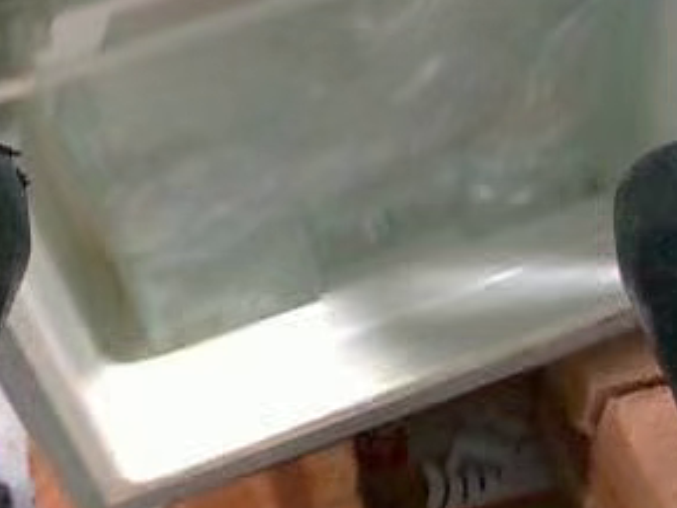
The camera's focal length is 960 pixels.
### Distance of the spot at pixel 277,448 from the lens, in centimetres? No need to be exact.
~58 cm

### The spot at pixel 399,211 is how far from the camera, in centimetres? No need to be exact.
~61 cm

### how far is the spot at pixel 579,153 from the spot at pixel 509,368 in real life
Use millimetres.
~149 mm

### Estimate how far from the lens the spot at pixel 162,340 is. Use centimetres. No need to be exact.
~61 cm

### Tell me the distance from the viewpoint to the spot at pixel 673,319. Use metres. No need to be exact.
~0.09 m

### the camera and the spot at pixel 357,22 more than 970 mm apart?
No

